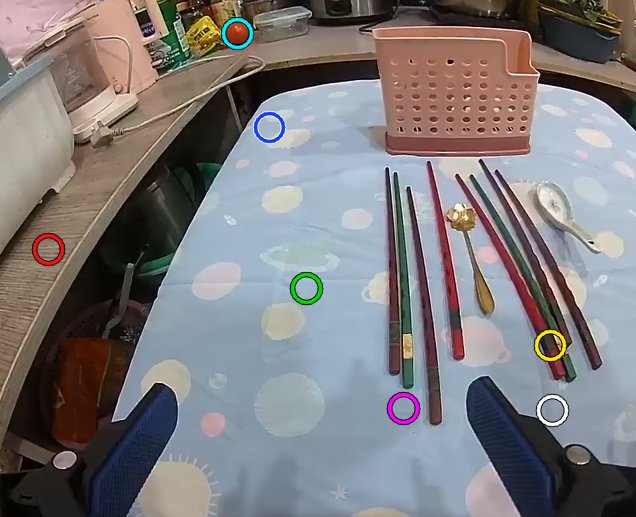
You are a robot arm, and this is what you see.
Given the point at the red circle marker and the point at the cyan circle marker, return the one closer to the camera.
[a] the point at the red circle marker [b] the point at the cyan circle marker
a
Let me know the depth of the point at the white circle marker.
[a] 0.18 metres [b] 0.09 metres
a
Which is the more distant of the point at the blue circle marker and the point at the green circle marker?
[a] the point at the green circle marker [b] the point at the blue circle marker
b
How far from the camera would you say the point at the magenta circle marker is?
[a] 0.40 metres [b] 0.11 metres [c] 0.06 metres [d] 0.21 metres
d
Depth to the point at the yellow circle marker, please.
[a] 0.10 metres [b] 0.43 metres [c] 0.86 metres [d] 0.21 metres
d
